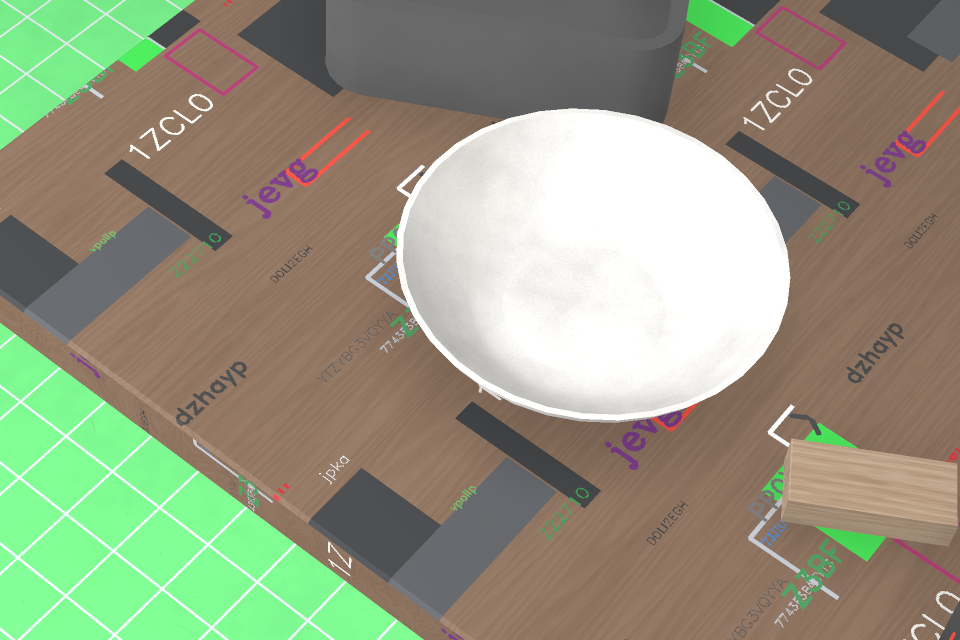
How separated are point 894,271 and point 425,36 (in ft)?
0.852

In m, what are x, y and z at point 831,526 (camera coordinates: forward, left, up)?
(0.910, -0.157, -0.093)

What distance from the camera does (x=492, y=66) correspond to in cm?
101.7

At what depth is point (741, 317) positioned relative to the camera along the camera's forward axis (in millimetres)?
951

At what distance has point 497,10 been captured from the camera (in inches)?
42.84

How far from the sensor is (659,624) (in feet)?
2.879

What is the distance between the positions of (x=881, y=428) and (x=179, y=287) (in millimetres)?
338

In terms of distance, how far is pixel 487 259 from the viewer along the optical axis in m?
0.982

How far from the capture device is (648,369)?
952 millimetres

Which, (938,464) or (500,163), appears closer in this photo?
(938,464)

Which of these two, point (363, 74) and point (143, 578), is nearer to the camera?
point (363, 74)

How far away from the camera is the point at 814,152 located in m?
1.046

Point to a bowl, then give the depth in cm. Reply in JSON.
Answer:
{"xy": [593, 265], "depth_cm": 98.8}

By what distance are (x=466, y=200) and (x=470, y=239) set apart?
0.062 ft

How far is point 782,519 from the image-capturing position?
35.86 inches

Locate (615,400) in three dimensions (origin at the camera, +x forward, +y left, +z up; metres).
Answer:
(0.934, -0.062, -0.037)

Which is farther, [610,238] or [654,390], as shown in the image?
[610,238]

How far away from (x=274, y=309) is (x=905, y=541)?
31.1cm
